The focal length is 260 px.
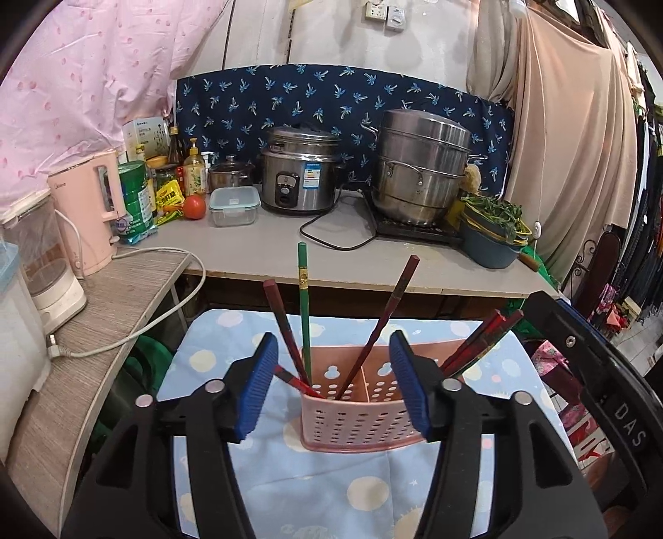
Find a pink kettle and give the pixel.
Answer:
(89, 212)

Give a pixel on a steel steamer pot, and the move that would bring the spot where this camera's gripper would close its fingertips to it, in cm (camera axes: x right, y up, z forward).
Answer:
[423, 166], offset (23.9, 30.3, 47.1)

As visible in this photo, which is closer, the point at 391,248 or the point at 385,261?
the point at 385,261

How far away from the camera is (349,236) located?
2.287ft

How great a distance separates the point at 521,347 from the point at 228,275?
65.6 cm

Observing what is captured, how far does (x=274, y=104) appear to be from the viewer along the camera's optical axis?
2.643ft

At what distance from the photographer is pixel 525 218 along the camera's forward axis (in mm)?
844

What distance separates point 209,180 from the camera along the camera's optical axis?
82.7 cm

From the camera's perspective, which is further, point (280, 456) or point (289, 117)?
point (289, 117)

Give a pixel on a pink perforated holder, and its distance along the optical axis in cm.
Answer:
(352, 419), 20.6 cm

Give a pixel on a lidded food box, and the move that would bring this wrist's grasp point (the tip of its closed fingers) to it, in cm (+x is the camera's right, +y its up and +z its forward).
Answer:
(234, 205), offset (-26.2, 20.4, 50.5)

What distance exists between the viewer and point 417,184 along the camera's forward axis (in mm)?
622

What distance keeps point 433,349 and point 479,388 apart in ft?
0.655

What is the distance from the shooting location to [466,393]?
0.069 m

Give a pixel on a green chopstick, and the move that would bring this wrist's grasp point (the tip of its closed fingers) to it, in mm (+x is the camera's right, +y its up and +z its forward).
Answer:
(303, 299), offset (-24, 9, 86)

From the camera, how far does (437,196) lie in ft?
2.117

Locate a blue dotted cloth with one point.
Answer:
[315, 489]

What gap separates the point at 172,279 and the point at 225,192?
15.31 inches

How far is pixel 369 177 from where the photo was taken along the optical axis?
3.334 feet

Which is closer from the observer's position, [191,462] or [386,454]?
[191,462]

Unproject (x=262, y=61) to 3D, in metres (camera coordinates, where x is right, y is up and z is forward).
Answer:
(-0.292, 0.863, 0.773)

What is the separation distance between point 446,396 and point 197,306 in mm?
726

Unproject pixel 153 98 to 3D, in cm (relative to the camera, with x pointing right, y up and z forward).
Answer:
(-67.4, 64.2, 61.2)
